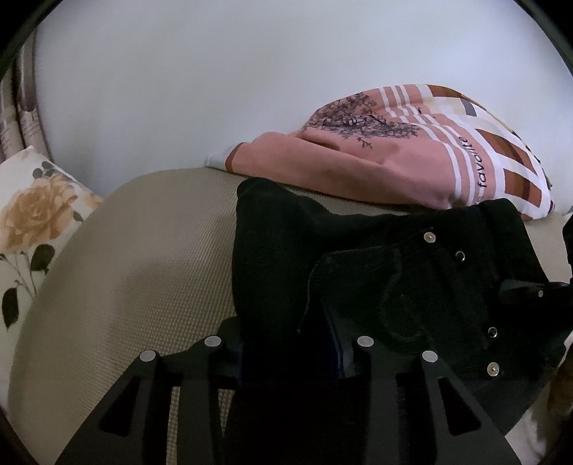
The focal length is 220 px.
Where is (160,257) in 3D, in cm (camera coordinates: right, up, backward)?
(-12.2, -1.5, -18.8)

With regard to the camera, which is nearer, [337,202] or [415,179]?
[415,179]

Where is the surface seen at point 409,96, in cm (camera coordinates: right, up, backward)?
(21.4, 25.3, -28.0)

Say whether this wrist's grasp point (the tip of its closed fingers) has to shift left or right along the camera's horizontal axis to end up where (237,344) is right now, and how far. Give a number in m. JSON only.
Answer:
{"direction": "left", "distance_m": 0.021}

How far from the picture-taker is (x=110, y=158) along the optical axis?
1.334 feet

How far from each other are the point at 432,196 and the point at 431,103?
0.221 meters

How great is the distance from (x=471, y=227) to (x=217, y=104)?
0.430 meters

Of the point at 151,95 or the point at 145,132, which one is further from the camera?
the point at 145,132

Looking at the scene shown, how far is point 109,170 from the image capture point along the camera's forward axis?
1.409 feet

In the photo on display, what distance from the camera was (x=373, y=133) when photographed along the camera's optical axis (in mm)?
240

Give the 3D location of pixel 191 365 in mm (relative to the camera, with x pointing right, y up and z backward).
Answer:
(-37, -48, -70)

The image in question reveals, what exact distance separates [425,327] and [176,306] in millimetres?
187

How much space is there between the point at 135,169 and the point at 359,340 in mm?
581

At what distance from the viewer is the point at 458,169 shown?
0.175 metres

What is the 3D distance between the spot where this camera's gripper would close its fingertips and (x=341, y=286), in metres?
0.040

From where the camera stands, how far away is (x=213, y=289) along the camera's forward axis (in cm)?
16.3

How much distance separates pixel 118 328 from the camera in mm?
131

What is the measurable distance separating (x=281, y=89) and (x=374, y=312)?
37.1 cm

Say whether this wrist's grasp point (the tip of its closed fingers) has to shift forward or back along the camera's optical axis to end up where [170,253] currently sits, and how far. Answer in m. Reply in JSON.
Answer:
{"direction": "forward", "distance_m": 0.060}

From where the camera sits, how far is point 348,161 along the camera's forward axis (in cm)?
20.6

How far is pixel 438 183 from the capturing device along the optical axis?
0.184m

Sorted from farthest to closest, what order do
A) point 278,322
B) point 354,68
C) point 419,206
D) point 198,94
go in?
point 198,94 > point 354,68 > point 419,206 > point 278,322

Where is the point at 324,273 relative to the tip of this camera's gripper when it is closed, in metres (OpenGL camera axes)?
(0.025, 0.014, -0.014)

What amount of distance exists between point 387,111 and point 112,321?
452 millimetres

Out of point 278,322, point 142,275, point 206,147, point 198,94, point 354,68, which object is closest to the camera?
point 278,322

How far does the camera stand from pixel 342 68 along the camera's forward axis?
0.283m

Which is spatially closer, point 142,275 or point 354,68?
point 142,275
